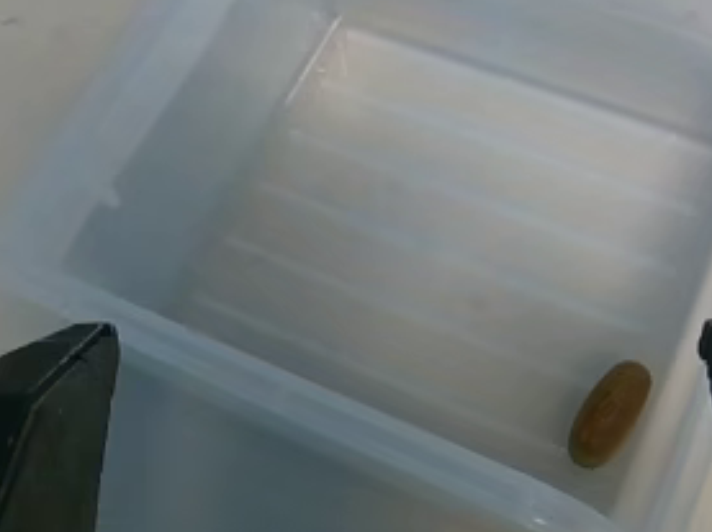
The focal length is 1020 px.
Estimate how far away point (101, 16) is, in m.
0.197
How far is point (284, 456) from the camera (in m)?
0.148
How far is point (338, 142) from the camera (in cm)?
17.3
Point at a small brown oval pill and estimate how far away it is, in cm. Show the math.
Position in the image: (613, 407)
Endpoints: (582, 466), (634, 363)
Span in the image = sqrt((634 - 582)^2 + (466 - 363)^2) = 115 px
Real span ≈ 1.6 cm
Distance = focal length * real span / span in the image = 1020 * 1.6 / 115 = 14.2 cm
